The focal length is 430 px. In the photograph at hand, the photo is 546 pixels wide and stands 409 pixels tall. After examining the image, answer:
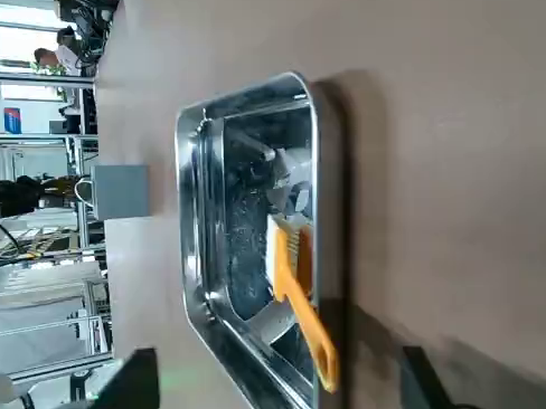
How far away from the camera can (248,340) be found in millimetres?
347

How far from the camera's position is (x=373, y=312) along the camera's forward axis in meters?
0.194

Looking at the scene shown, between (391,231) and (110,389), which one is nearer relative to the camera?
(110,389)

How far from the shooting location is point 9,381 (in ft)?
4.131

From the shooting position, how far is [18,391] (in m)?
1.234

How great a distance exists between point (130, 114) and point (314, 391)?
82.0 centimetres

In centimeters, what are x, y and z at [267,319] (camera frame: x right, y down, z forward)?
(-0.3, 8.1, 30.9)

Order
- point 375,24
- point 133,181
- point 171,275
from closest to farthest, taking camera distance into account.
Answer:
point 375,24 → point 171,275 → point 133,181

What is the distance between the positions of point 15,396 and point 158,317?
29.53 inches

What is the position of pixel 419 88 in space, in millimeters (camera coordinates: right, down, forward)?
(55, -44, 158)

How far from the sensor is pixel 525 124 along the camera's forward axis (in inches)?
4.71

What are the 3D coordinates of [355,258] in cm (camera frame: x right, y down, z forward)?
(3.9, 2.6, 20.4)

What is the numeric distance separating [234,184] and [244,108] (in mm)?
68

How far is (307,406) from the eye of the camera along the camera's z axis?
0.256 m

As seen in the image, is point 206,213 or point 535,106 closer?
point 535,106

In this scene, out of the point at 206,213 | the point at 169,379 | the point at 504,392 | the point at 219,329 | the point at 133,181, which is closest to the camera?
the point at 504,392

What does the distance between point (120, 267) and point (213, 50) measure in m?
1.096

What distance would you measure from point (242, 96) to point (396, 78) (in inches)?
5.19

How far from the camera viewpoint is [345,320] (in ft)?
0.705

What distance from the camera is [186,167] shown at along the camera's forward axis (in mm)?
424

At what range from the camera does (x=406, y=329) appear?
17.4 centimetres

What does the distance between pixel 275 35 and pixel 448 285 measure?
188 millimetres

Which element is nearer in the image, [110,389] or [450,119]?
[110,389]
